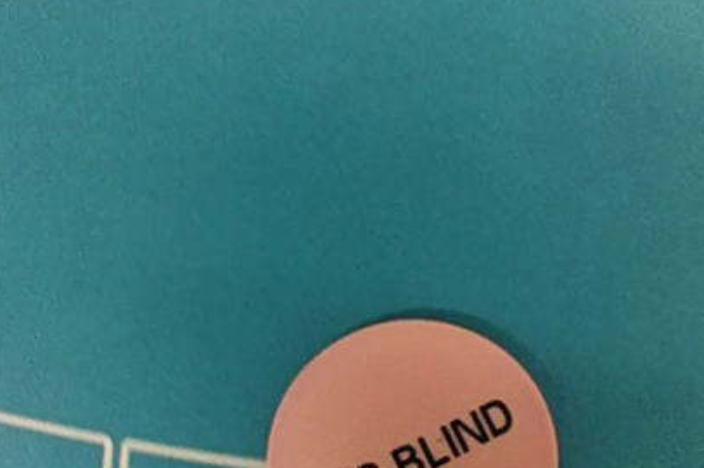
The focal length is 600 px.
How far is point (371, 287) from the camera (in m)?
0.104
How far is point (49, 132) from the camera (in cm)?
11.2
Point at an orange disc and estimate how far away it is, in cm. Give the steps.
Pixel: (414, 448)
Edge pixels: (268, 461), (557, 461)
Size in the image = 557 - 268 = 289 px
Physical size ≈ 4.8 cm
Distance from the camera = focal length × physical size / size in the image = 600 × 4.8 / 289 = 10.0 cm
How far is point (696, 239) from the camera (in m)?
0.105
